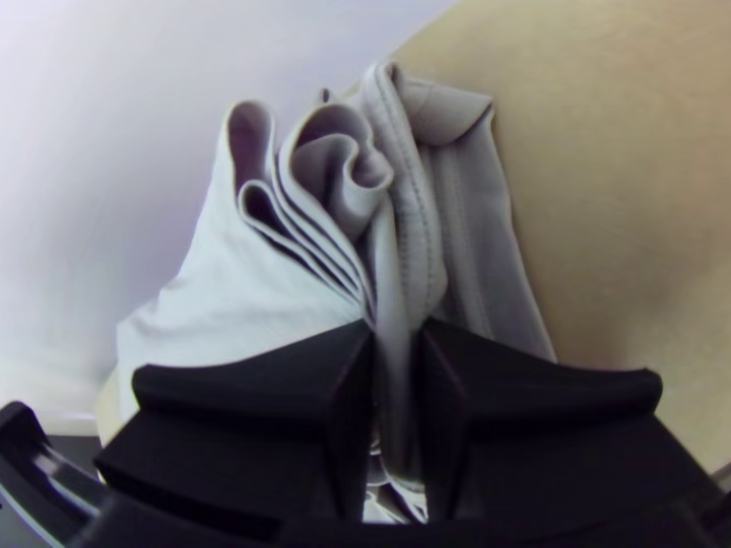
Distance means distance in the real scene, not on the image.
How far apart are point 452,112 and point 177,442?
0.12 metres

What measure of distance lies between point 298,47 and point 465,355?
232 mm

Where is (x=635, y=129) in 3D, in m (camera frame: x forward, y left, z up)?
(0.082, -0.089, 0.046)

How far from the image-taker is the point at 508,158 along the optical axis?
109 millimetres

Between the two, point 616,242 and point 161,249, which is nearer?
point 616,242

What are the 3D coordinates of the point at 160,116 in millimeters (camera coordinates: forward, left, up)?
(212, 159, 113)

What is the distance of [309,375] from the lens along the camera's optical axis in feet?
0.18

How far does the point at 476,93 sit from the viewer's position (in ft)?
0.36

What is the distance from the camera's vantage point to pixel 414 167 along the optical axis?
0.10 metres

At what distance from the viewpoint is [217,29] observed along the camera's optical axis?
16.9 cm

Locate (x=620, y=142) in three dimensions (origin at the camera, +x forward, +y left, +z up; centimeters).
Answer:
(8.6, -8.3, 4.1)

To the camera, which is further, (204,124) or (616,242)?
(204,124)

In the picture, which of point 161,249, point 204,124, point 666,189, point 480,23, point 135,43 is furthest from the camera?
point 161,249

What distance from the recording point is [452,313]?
0.362ft

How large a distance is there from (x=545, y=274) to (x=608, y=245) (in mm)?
23

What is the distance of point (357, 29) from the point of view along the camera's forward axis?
19.6 cm

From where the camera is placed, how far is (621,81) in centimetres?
8.4

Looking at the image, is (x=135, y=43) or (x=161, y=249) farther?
(x=161, y=249)

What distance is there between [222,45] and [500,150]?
7.65 inches

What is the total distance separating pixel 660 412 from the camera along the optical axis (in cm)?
7.2

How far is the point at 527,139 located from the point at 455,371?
90 millimetres

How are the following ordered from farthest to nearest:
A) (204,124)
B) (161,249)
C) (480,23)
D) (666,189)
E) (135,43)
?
(161,249) > (204,124) > (135,43) > (480,23) > (666,189)
